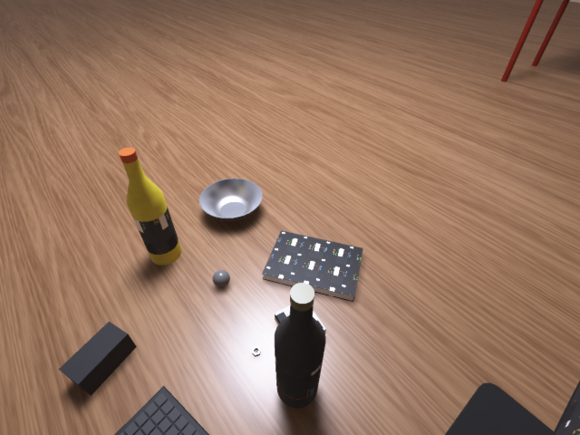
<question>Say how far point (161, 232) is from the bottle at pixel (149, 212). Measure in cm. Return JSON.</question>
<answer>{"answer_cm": 6.6}</answer>
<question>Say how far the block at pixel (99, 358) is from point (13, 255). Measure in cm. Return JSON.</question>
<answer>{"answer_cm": 46.4}</answer>
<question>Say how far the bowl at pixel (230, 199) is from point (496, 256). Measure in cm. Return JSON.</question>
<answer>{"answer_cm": 73.9}</answer>
